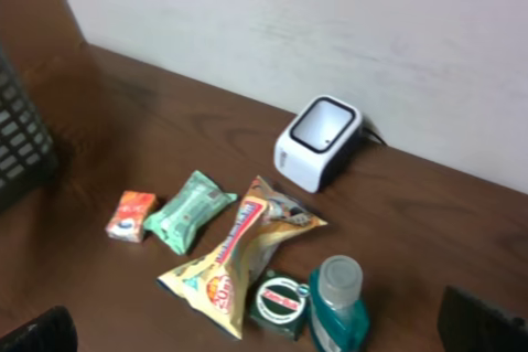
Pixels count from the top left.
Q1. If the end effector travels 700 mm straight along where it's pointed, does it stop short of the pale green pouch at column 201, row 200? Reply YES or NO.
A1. NO

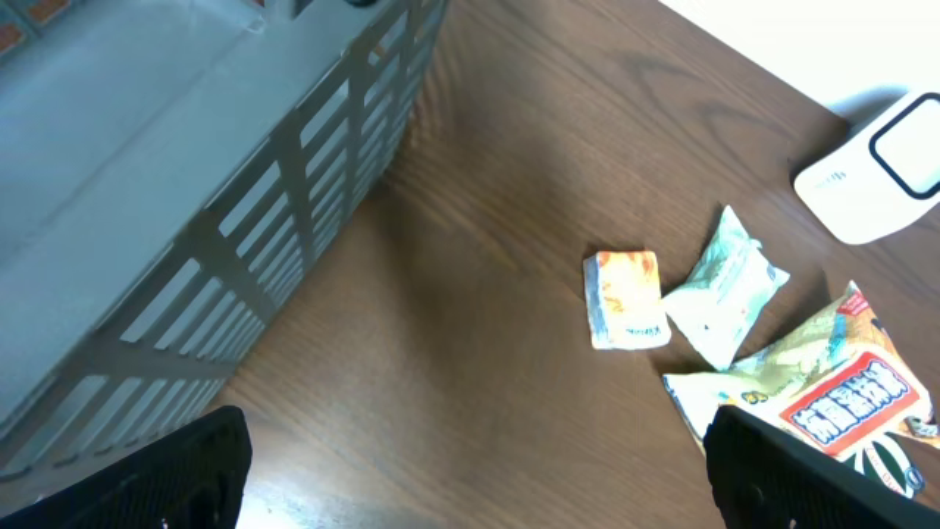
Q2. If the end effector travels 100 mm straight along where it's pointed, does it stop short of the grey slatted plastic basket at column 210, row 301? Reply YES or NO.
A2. NO

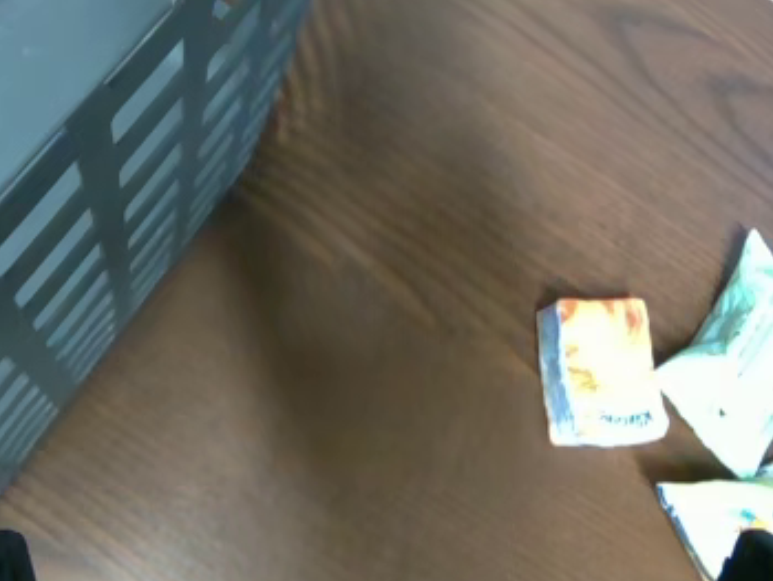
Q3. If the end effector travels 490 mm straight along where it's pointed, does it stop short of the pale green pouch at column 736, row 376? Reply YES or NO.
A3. NO

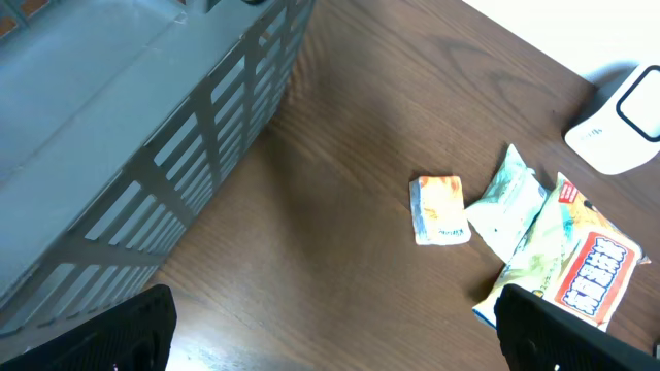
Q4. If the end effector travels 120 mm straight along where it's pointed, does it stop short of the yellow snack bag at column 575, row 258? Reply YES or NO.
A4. YES

